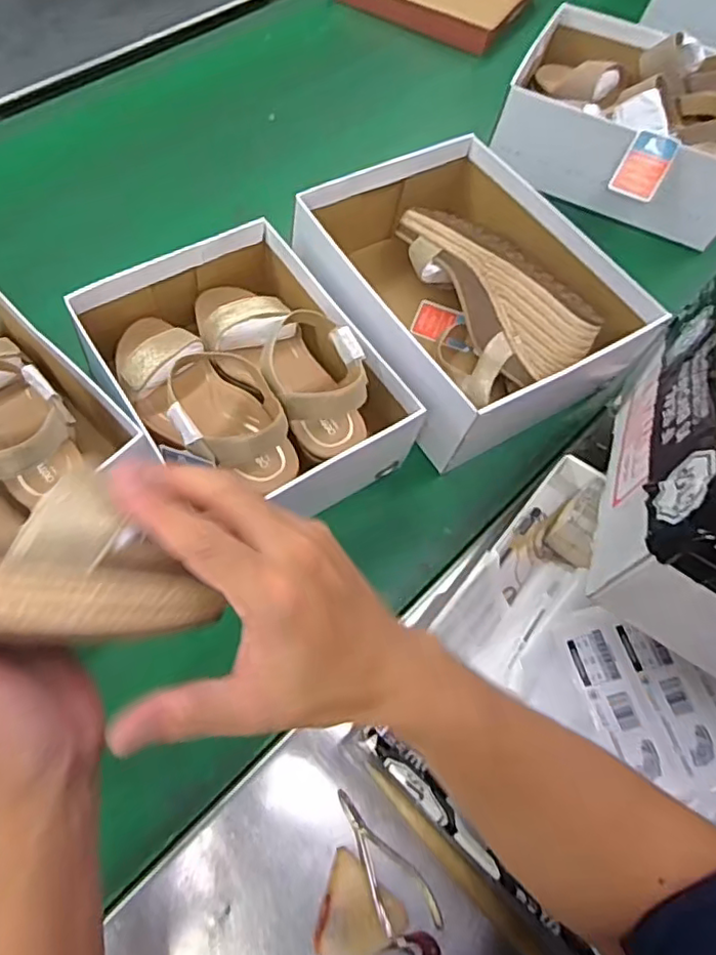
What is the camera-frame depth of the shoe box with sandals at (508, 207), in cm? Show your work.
Opposite edges: (400, 156), (564, 411)
True span across the view ≈ 31.2 cm
Span in the image = √((564 − 400)² + (411 − 156)²) = 303 px
Focal length ≈ 620 px
Distance from the camera = focal length × true span ÷ span in the image = 620 × 31.2 ÷ 303 = 63.8 cm
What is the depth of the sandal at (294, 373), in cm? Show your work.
Opposite edges: (217, 287), (360, 442)
True span across the view ≈ 19.2 cm
Span in the image = √((360 − 217)² + (442 − 287)²) = 211 px
Distance from the camera = focal length × true span ÷ span in the image = 620 × 19.2 ÷ 211 = 56.4 cm
